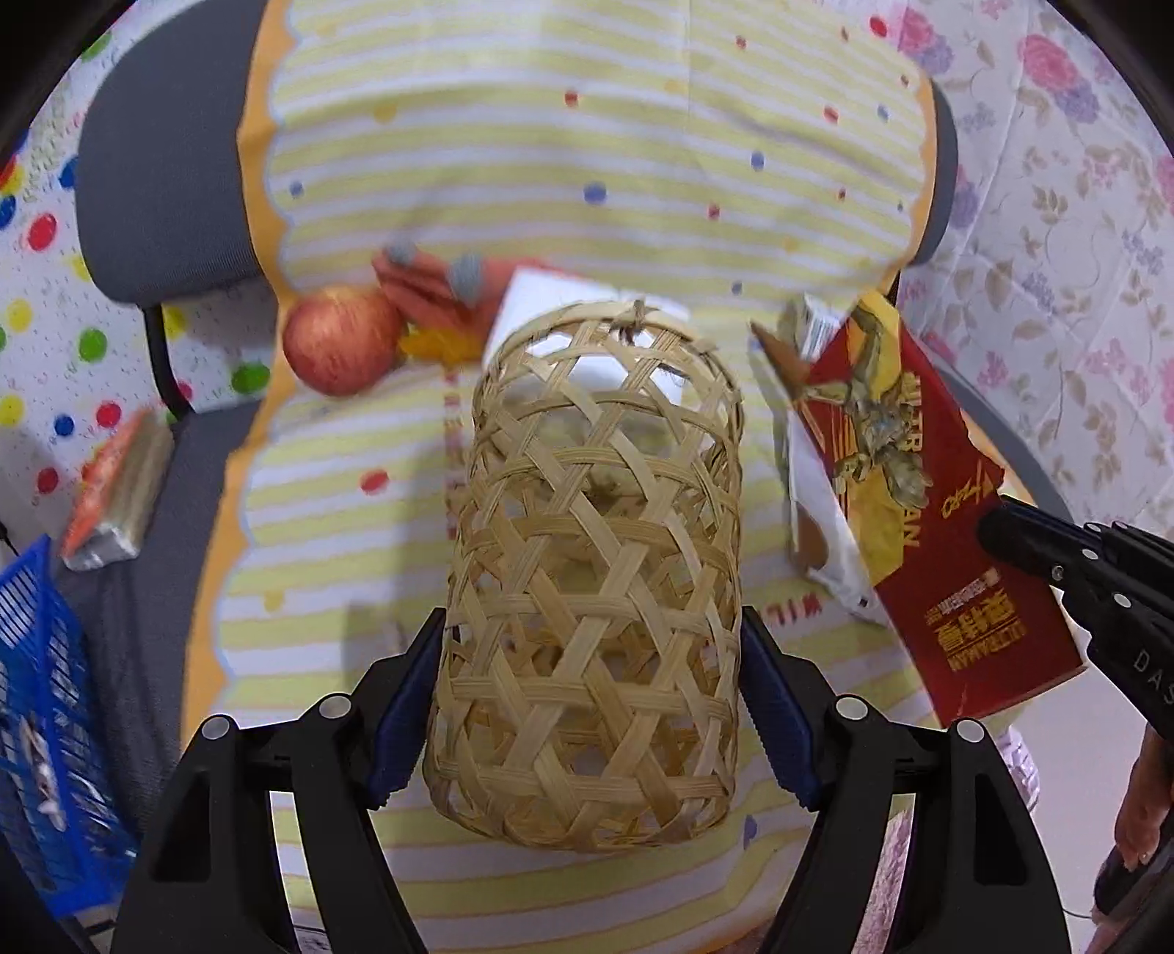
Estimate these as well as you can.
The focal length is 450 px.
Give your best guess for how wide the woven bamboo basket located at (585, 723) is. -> 66 mm
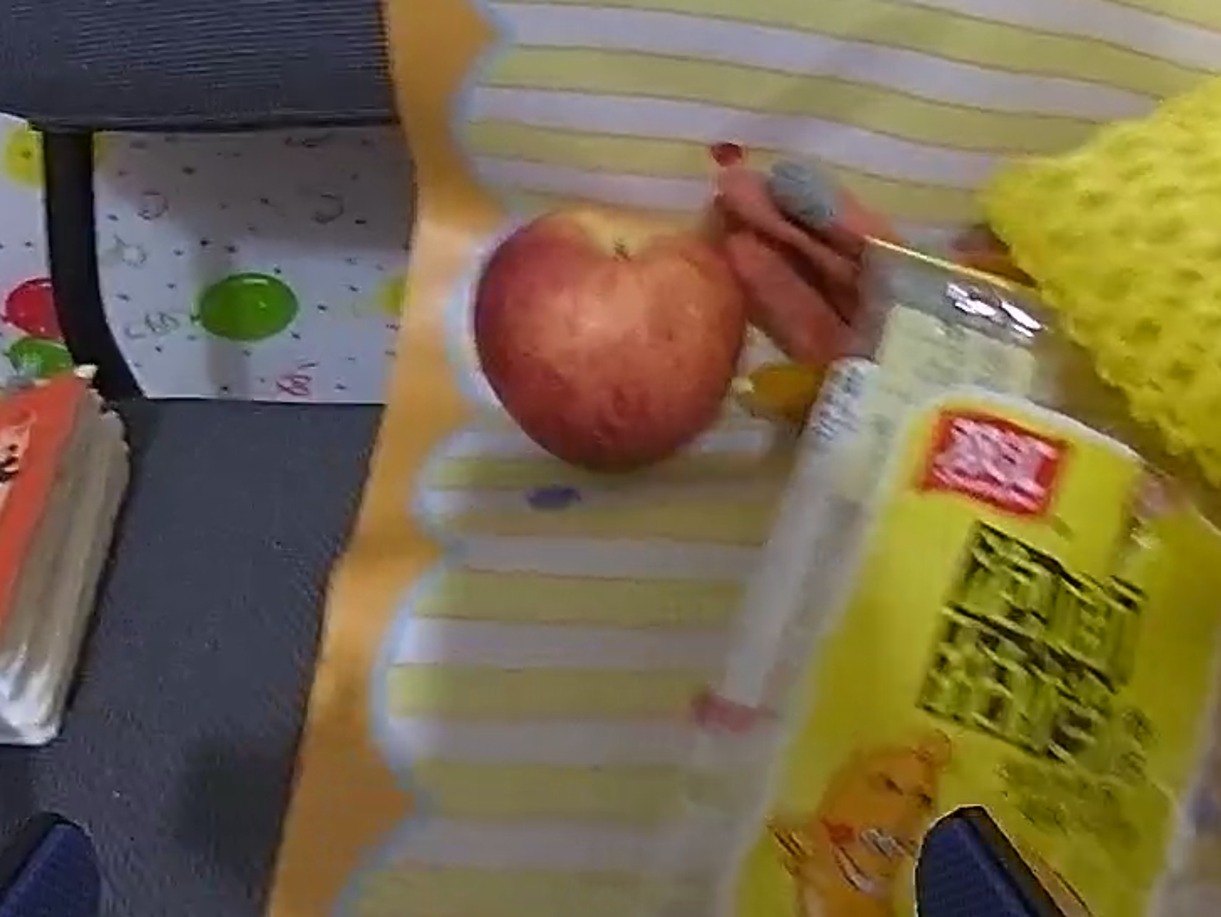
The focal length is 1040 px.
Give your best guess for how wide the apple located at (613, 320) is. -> 72 mm
